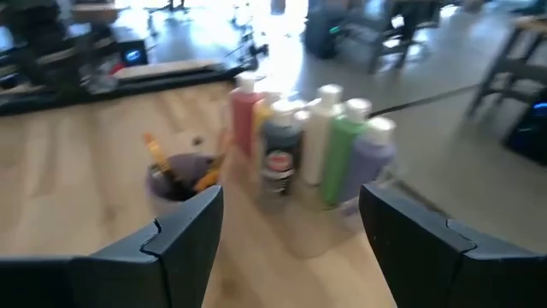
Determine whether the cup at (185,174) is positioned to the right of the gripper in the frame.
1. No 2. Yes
1
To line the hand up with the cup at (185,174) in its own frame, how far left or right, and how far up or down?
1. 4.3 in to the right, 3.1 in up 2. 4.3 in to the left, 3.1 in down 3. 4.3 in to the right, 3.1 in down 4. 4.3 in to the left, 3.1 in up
2
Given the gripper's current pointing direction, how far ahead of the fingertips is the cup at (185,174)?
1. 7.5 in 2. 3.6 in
1
